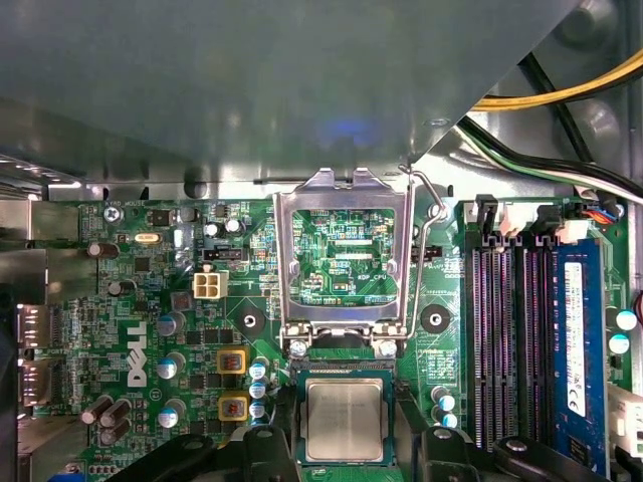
Would you say pixel x=316, y=39 is behind pixel x=514, y=267, depth-wise, from the camera's view? Answer yes or no. No.
From this vantage point, how far off is the cpu at x=345, y=420? Give it in m. Answer in a sentence. In this image, the depth of the cpu at x=345, y=420 is roughly 0.152 m.
i need the depth for pixel x=104, y=274
Give it in m. Tell me briefly. The z-distance from the camera to pixel x=104, y=274 is 0.161 m.
Straight-line distance, the green motherboard at x=151, y=301 to the cpu at x=345, y=420? Give it in m. Answer in a sentence. The 3D distance between the green motherboard at x=151, y=301 and the cpu at x=345, y=420 comes to 0.091 m.
Hey, which is nearer the camera, pixel x=41, y=65 or the green motherboard at x=151, y=301? Answer in a sentence. In the comparison between pixel x=41, y=65 and the green motherboard at x=151, y=301, the closer to the camera is pixel x=41, y=65.
how about pixel x=598, y=140, is it farther than 0.072 m from the camera
Answer yes or no. Yes.
Camera distance of pixel x=490, y=234? Give it in m. Tell me briefly. Looking through the camera, pixel x=490, y=234 is about 0.151 m away.
